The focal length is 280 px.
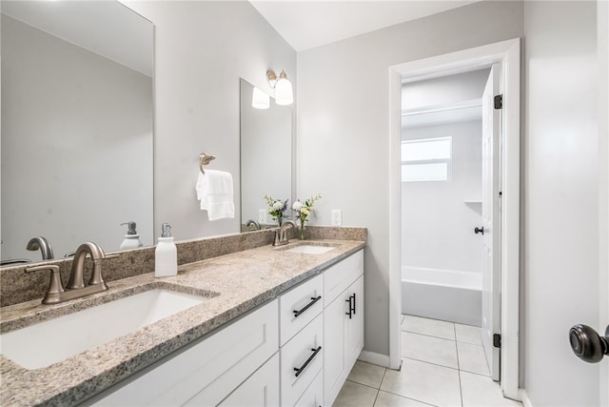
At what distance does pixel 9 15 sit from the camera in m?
0.81

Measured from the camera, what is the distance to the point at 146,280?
1.01 metres

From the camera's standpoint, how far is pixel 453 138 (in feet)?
11.2

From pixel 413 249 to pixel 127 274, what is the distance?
10.9 feet

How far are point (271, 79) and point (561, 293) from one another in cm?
198

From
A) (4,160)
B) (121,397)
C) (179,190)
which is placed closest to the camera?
(121,397)

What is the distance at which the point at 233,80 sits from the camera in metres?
1.66

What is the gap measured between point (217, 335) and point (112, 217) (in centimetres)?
67

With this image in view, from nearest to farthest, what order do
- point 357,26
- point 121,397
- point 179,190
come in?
point 121,397, point 179,190, point 357,26

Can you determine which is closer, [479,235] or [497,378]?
[497,378]

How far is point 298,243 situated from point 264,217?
320mm

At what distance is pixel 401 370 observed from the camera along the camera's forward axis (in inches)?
76.0

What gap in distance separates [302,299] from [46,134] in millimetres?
1036

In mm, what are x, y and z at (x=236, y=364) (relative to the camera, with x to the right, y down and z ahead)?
(-188, 443, 770)

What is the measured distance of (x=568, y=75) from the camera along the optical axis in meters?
1.08

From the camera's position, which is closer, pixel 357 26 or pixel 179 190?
pixel 179 190

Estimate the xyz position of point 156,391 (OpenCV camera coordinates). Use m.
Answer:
(-0.30, 0.38, 0.56)

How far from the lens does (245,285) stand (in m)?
0.95

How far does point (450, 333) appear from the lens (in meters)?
2.45

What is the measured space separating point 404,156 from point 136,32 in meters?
3.27

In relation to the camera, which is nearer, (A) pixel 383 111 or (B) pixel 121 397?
(B) pixel 121 397

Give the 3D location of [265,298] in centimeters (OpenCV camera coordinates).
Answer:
(-12, 30, 89)

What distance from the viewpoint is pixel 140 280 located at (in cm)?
102
